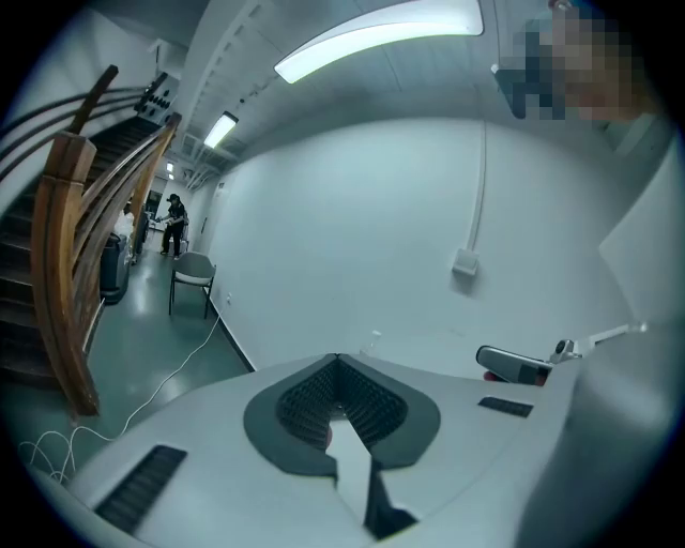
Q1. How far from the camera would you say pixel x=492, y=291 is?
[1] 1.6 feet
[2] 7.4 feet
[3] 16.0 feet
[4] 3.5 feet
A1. 1

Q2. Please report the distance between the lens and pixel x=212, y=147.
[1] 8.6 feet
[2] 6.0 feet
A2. 2

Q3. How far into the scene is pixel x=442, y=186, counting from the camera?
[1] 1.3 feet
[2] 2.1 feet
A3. 2

